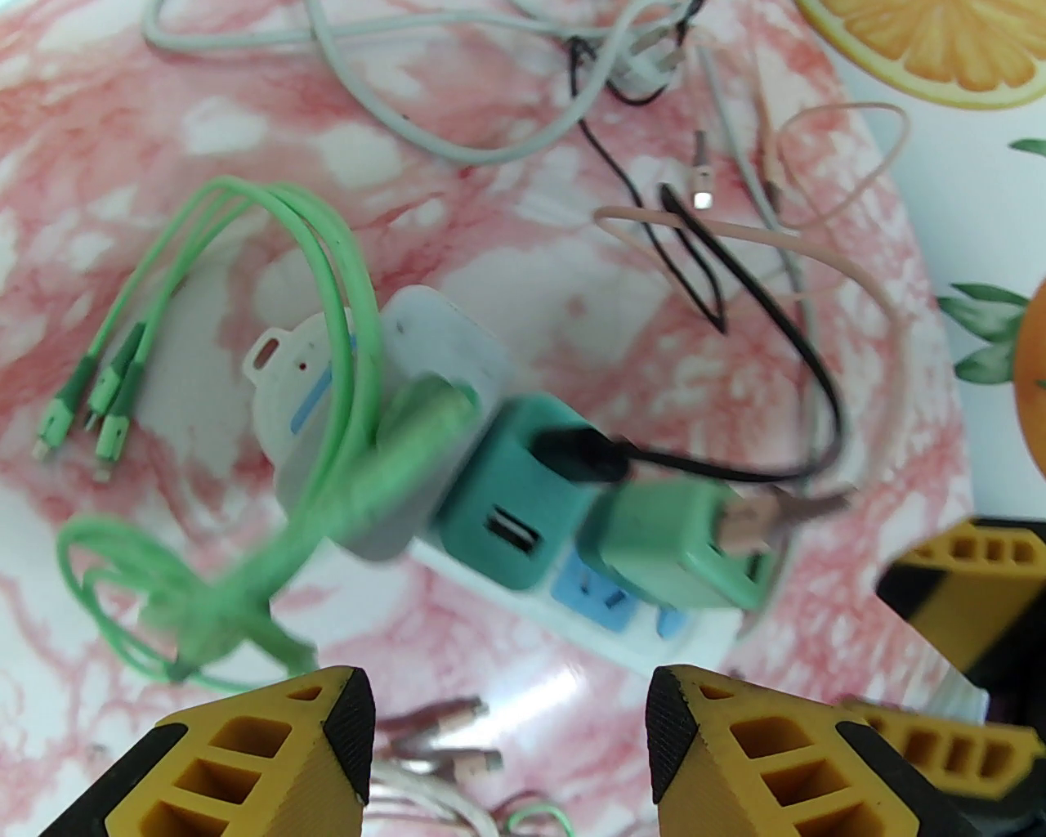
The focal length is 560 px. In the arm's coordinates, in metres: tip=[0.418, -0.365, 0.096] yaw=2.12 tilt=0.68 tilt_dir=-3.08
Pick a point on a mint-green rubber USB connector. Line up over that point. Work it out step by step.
Mint-green rubber USB connector: at (55, 422)
Spot straight below the gripper: (384, 591)
Offset right in the image ≈ -0.112 m
Offset up in the image ≈ 0.050 m
Image right, in the arm's axes = (cos(yaw), sin(yaw)) = (cos(2.12), sin(2.12)) = (-0.522, 0.853)
Image up, in the arm's axes = (-sin(yaw), cos(yaw)) = (-0.853, -0.522)
Move = offset right * image right + offset up * image up = -0.112 * (-0.522, 0.853) + 0.050 * (-0.853, -0.522) = (0.016, -0.122) m
New position = tip + move = (0.418, -0.365) + (0.016, -0.122) = (0.434, -0.487) m
Length of the move = sqrt(0.016^2 + (-0.122)^2) = 0.123 m
Lined up to begin with (within 0.02 m)? 0.123 >= 0.02, so no
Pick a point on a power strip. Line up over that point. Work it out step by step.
Power strip: at (430, 335)
Spot straight below the gripper: (384, 591)
Offset right in the image ≈ -0.007 m, after correcting for the viewing angle (in raw pixels, the point is right of the landing spot)
Offset up in the image ≈ 0.063 m
Image right, in the arm's axes = (cos(yaw), sin(yaw)) = (cos(2.12), sin(2.12)) = (-0.522, 0.853)
Image up, in the arm's axes = (-sin(yaw), cos(yaw)) = (-0.853, -0.522)
Move = offset right * image right + offset up * image up = -0.007 * (-0.522, 0.853) + 0.063 * (-0.853, -0.522) = (-0.050, -0.039) m
New position = tip + move = (0.418, -0.365) + (-0.050, -0.039) = (0.368, -0.404) m
Length of the move = sqrt((-0.050)^2 + (-0.039)^2) = 0.063 m
Lined up to begin with (within 0.02 m)? 0.063 >= 0.02, so no
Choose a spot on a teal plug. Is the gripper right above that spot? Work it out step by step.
Teal plug: at (648, 536)
Spot straight below the gripper: (384, 591)
Offset right in the image ≈ 0.055 m
Offset up in the image ≈ 0.021 m
Image right, in the arm's axes = (cos(yaw), sin(yaw)) = (cos(2.12), sin(2.12)) = (-0.522, 0.853)
Image up, in the arm's axes = (-sin(yaw), cos(yaw)) = (-0.853, -0.522)
Move = offset right * image right + offset up * image up = 0.055 * (-0.522, 0.853) + 0.021 * (-0.853, -0.522) = (-0.047, 0.036) m
New position = tip + move = (0.418, -0.365) + (-0.047, 0.036) = (0.371, -0.329) m
Length of the move = sqrt((-0.047)^2 + 0.036^2) = 0.059 m
Lined up (within 0.02 m)? 0.059 >= 0.02, so no
